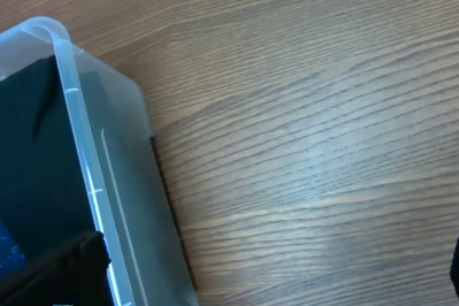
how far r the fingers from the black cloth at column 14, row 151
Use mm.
About 336 millimetres.
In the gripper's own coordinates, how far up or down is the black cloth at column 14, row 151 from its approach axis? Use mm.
96 millimetres down.
